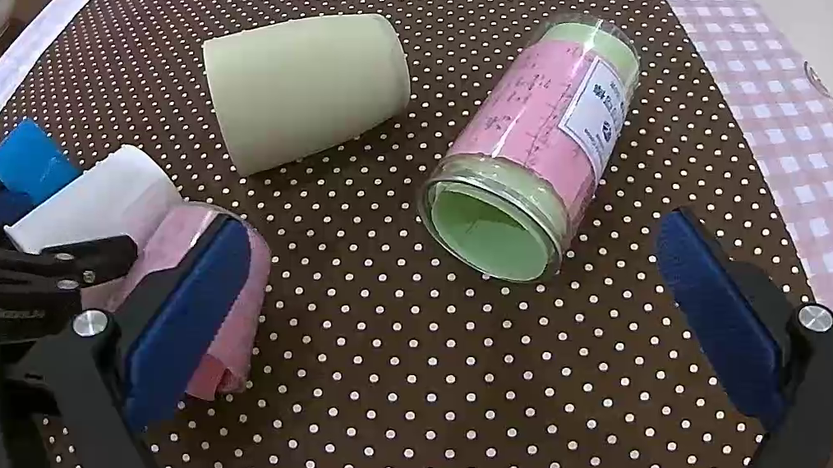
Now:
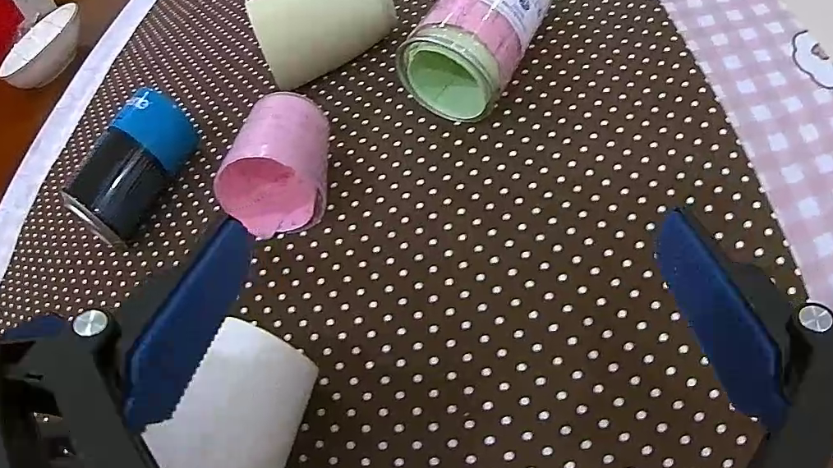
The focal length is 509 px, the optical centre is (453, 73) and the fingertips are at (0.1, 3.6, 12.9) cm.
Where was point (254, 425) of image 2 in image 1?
out of view
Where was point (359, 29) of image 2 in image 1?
[357, 108]
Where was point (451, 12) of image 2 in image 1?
[506, 135]
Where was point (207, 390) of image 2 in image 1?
out of view
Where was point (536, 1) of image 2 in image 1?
[618, 125]
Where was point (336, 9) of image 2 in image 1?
[330, 77]
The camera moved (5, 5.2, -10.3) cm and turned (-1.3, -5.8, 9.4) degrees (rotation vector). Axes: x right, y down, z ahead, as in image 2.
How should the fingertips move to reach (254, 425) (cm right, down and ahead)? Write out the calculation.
Match in image 1: out of view, so can't triangulate
Estimated depth: about 15.9 cm
Right of the camera: about -8.2 cm
Down from the camera: about 14.4 cm
From the fingertips = (right, down, depth) - fingertips = (-8.2, 14.4, 15.9) - (0.1, 3.6, 12.9) = (-8.3, 10.8, 3.0) cm
If I closed now, would that point be between the fingertips? no
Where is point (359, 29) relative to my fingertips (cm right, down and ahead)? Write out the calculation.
Match in image 1: (357, 108)
Lens distortion: small
Without the rotation = (357, 108) rotated by (1.3, 5.8, -9.4) degrees = (415, 107)
Shift in y = 107 - 29 = 78 px
Pixels from centre = 107 - 73 = 34 px
Depth = (focal length * move down - pixels from centre * move ahead) / shift = (509 * 5.2 - 34 * (-10.3)) / 78 = (2646.8 - (-350.2)) / 78 = 2997 / 78 = 38.4 cm
Right of the camera = (x - centre x) * depth / focal length = (359 - 453) * 38.4 / 509 = -7.1 cm
Down from the camera = (y - centre y) * depth / focal length = (29 - 73) * 38.4 / 509 = -3.3 cm
From the fingertips = (right, down, depth) - fingertips = (-7.1, -3.3, 38.4) - (0.1, 3.6, 12.9) = (-7.2, -6.9, 25.5) cm
If I closed now, would that point be between the fingertips? no
